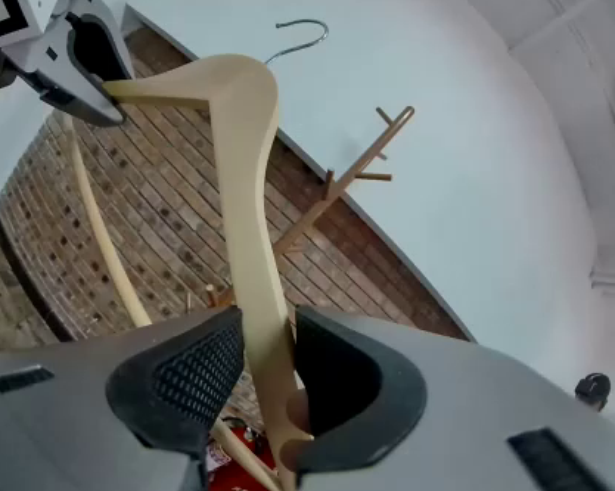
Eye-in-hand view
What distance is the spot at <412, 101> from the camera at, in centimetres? About 74.9 cm
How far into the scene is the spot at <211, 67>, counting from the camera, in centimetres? About 10.3 cm
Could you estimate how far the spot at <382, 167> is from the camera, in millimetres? About 760 mm
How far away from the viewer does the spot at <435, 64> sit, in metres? About 0.751 m
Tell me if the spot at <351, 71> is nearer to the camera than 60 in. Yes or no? Yes
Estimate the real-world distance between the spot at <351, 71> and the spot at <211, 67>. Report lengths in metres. About 0.827 m
